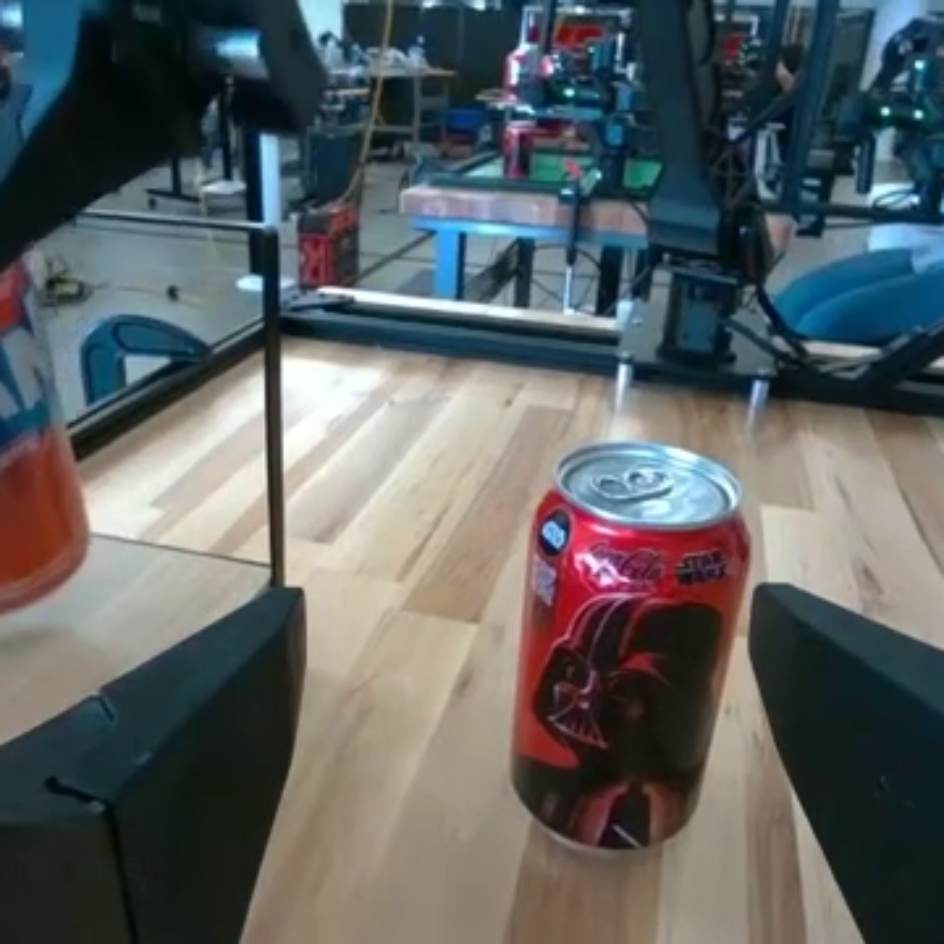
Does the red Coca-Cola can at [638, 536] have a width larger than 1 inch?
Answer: Yes.
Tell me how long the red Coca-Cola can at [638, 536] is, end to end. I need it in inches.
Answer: 5.0
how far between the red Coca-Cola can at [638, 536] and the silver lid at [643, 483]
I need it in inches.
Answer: 1.0
